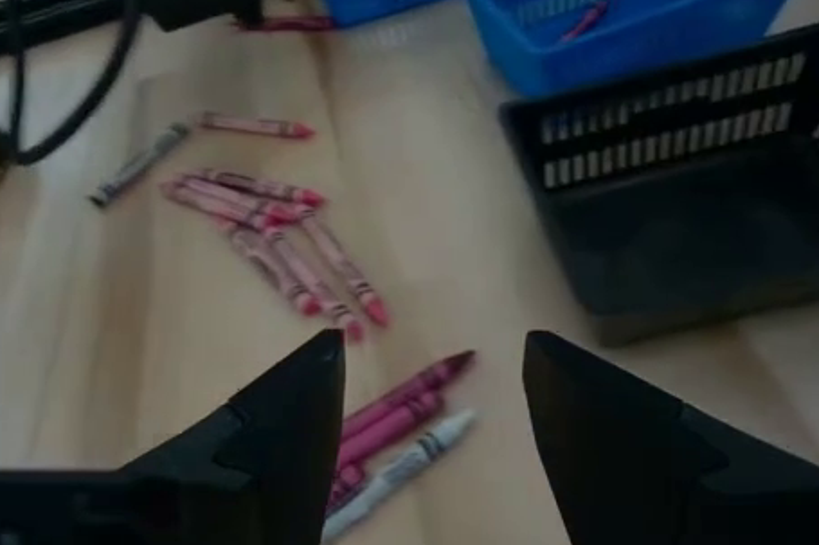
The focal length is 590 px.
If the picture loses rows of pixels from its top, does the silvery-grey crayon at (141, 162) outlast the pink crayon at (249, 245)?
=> no
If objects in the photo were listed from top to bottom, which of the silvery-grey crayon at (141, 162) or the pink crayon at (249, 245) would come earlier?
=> the silvery-grey crayon
